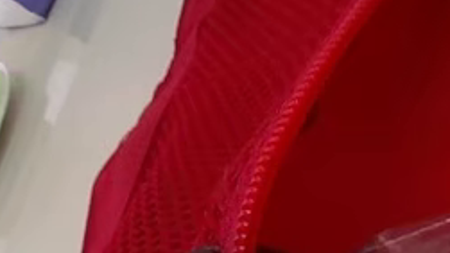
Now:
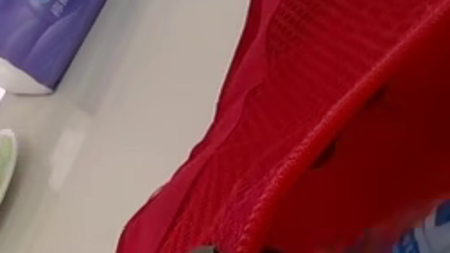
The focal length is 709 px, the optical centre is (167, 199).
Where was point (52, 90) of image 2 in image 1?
[44, 18]
